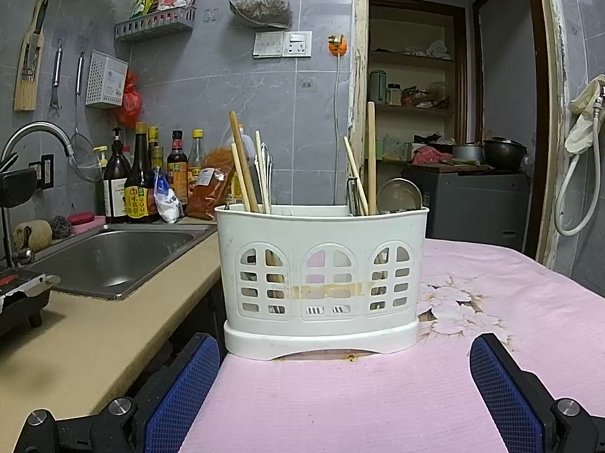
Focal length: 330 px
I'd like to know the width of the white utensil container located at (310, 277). Approximately 174mm
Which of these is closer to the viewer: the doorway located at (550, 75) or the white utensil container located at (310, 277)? The white utensil container
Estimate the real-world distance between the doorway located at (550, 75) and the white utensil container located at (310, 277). Approximately 1193mm
